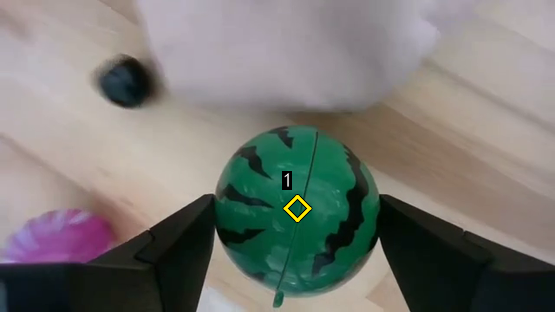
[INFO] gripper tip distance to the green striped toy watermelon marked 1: 0.9 inches.
